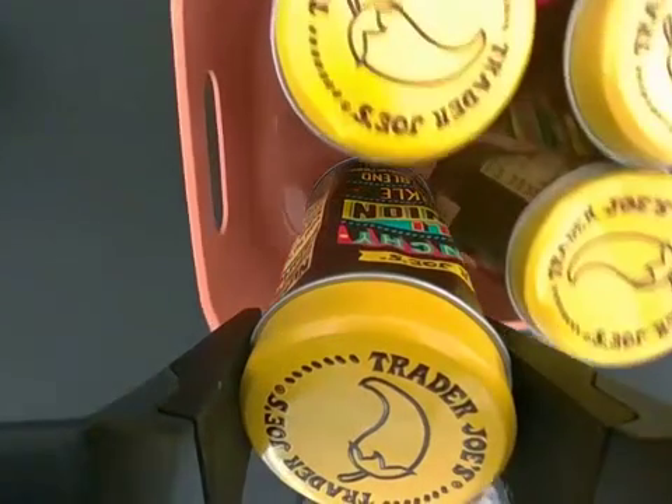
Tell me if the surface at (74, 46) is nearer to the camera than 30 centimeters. Yes
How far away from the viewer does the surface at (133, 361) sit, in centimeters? 22.4 centimeters
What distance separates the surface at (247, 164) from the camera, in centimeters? 17.3 centimeters
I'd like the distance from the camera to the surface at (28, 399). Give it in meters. 0.226 meters
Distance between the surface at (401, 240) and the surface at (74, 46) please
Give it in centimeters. 16.0 centimeters
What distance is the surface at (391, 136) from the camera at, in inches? 3.5 inches
